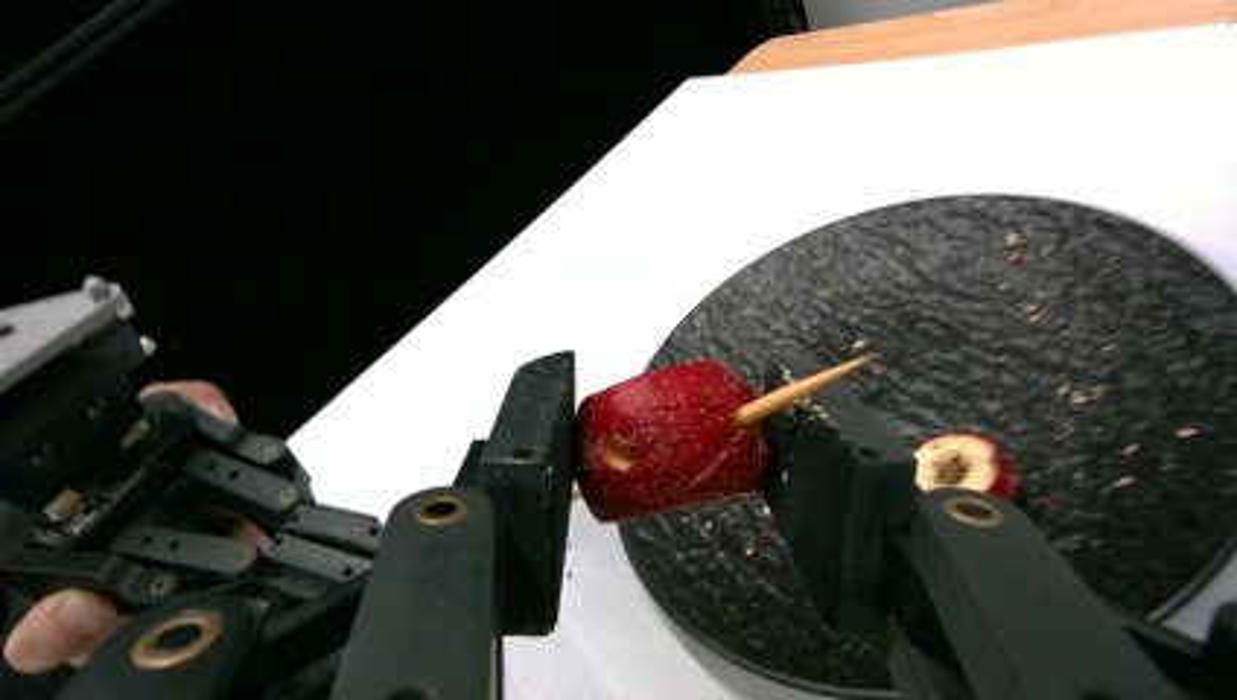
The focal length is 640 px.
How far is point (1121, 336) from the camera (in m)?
0.194
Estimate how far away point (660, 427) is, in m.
0.088
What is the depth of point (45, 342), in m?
0.184
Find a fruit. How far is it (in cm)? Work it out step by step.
Pixel: (672, 456)
Endpoints: (580, 457), (740, 423)
Size in the image = √((740 - 580)² + (457 - 423)²) = 164 px
Real size ≈ 2.3 cm
Depth = focal length × real size / size in the image = 640 × 2.3 / 164 = 9.0 cm
